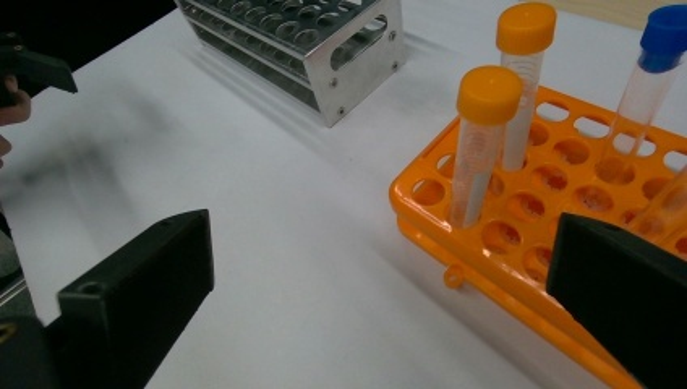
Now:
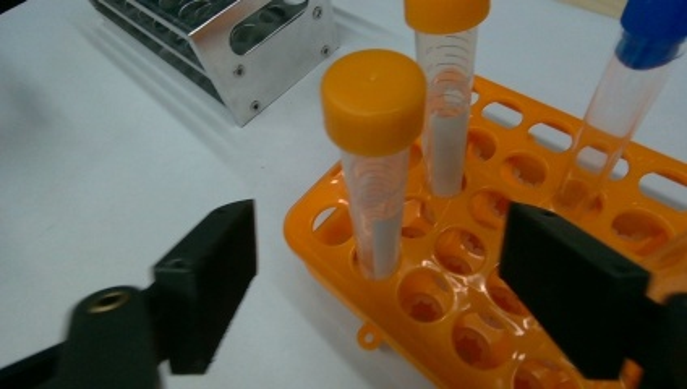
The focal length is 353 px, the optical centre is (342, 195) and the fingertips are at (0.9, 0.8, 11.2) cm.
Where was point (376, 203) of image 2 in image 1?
[479, 161]
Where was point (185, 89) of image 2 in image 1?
[278, 99]
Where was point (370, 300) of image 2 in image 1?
[458, 245]
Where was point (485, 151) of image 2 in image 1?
[537, 141]
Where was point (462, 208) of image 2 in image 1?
[525, 178]
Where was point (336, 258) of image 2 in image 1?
[431, 214]
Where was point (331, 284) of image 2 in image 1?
[425, 235]
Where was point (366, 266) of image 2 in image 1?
[457, 217]
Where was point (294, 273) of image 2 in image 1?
[385, 234]
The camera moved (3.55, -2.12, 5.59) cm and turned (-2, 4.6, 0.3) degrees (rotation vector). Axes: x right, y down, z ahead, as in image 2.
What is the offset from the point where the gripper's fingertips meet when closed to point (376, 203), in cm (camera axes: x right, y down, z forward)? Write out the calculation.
Same point in image 1: (479, 161)
Lens distortion: small
Corrected for the turn = (479, 161) rotated by (2, -4.6, -0.3) degrees = (448, 149)
Shift in x = 448 - 376 = 72 px
Pixels from centre = 448 - 342 = 106 px
Depth = (focal length * move right - pixels from centre * move ahead) / shift = (353 * 3.55 - 106 * 5.59) / 72 = (1253.15 - 592.54) / 72 = 660.61 / 72 = 9.2 cm
Right of the camera = (x - centre x) * depth / focal length = (376 - 342) * 9.2 / 353 = 0.9 cm
Down from the camera = (y - centre y) * depth / focal length = (203 - 195) * 9.2 / 353 = 0.2 cm
Offset = (right, down, depth) - fingertips = (0.9, 0.2, 9.2) - (0.9, 0.8, 11.2) = (0.0, -0.6, -2.0) cm
If I closed now, would that point be between the fingertips? maybe
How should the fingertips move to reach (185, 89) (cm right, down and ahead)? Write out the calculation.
Same point in image 1: (278, 99)
Lens distortion: small
Corrected for the turn = (278, 99) rotated by (2, -4.6, -0.3) degrees = (247, 84)
Shift in x = 247 - 185 = 62 px
Pixels from centre = 247 - 342 = -95 px
Depth = (focal length * move right - pixels from centre * move ahead) / shift = (353 * 3.55 - (-95) * 5.59) / 62 = (1253.15 - (-531.05)) / 62 = 1784.2 / 62 = 28.8 cm
Right of the camera: about -12.9 cm
Down from the camera: about -8.7 cm
Offset = (right, down, depth) - fingertips = (-12.9, -8.7, 28.8) - (0.9, 0.8, 11.2) = (-13.8, -9.5, 17.6) cm
If I closed now, would that point be between the fingertips? no
